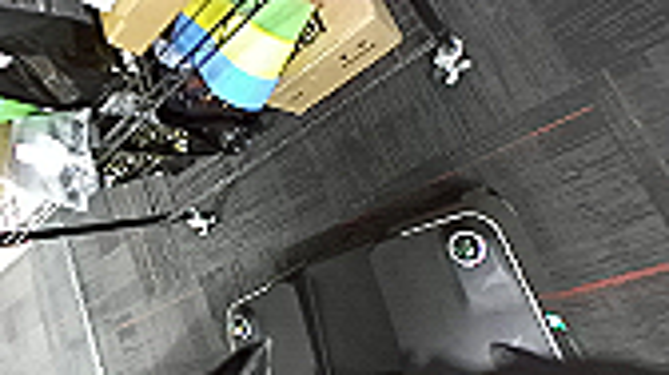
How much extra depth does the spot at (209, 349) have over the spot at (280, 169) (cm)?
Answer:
approximately 18.3 centimeters
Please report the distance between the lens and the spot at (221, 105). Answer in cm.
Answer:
approximately 72.1 centimeters
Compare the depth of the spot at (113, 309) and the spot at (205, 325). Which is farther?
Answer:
the spot at (113, 309)
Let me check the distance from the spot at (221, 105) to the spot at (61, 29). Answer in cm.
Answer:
approximately 29.7 centimeters
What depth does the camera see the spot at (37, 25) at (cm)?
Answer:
approximately 43.9 centimeters
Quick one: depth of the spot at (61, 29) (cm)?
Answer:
approximately 45.9 centimeters
